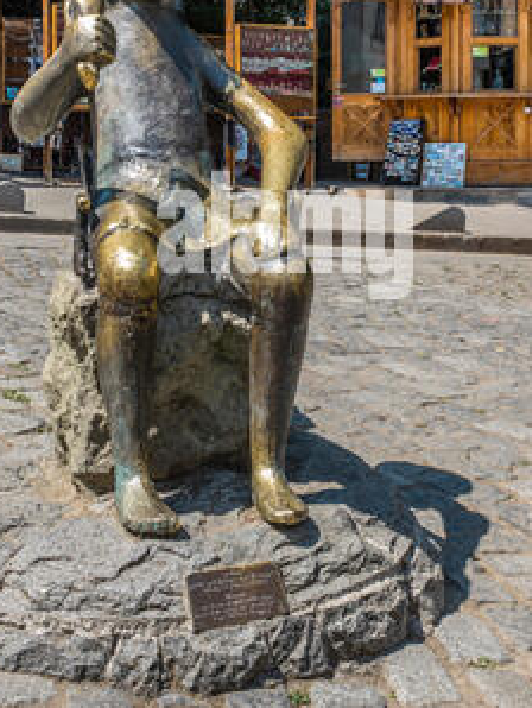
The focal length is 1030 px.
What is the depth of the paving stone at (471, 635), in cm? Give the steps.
Endpoints: (434, 631), (508, 659)
Real size ≈ 20.8 cm
Size in pixels = sqrt((508 - 434)^2 + (659 - 631)^2) = 79 px
Depth = focal length * real size / size in pixels = 1030 * 20.8 / 79 = 271.2 cm
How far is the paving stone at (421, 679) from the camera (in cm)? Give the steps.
Endpoints: (386, 680), (452, 680)
Real size ≈ 16.3 cm
Size in pixels = 452 - 386 = 66 px
Depth = focal length * real size / size in pixels = 1030 * 16.3 / 66 = 254.4 cm
